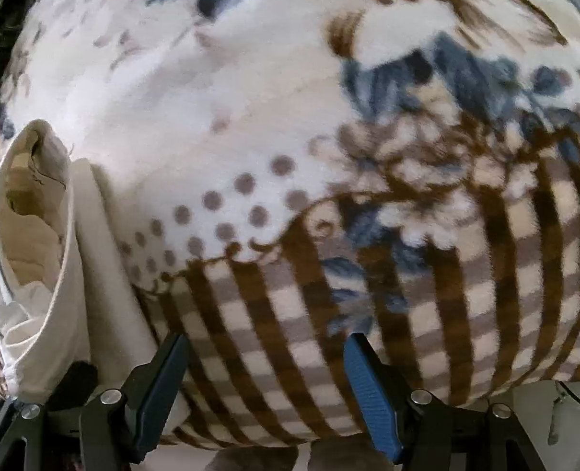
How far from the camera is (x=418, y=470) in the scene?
4.6cm

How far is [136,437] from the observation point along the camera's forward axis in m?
0.056

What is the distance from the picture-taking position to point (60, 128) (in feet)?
0.735

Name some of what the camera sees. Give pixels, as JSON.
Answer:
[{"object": "blanket", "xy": [363, 175]}, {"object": "pants", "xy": [46, 262]}]

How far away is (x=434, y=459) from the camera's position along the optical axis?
0.049 meters

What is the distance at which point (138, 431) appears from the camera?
0.058 meters

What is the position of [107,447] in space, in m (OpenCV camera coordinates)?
(-0.043, 0.050, 0.046)

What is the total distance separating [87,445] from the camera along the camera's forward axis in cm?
4.5

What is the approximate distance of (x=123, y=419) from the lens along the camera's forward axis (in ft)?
0.201

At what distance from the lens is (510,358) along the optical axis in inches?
5.73
